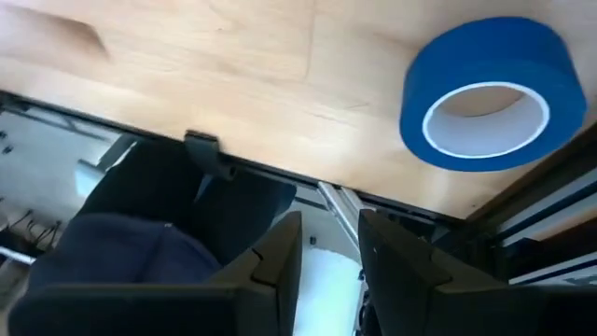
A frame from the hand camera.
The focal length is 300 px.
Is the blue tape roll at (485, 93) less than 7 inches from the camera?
Yes
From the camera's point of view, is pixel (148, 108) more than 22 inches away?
No
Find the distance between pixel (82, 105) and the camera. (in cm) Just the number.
27
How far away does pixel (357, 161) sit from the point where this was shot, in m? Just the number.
0.22
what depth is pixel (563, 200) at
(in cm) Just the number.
16
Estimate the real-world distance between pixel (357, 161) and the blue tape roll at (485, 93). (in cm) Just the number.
10
